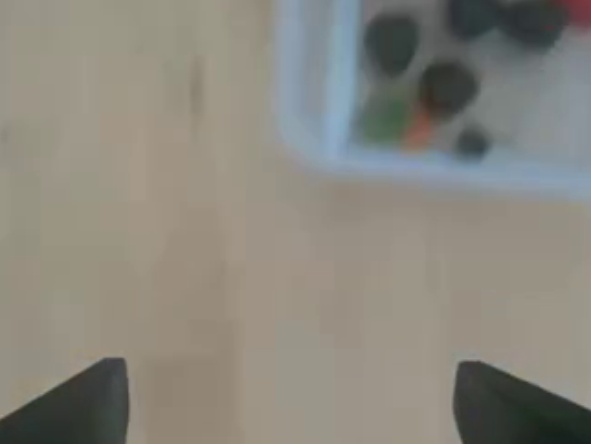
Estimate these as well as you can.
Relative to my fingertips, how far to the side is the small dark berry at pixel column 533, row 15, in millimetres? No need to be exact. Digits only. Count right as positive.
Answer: 118
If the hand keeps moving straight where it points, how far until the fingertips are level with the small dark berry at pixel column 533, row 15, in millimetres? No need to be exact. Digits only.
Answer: 200
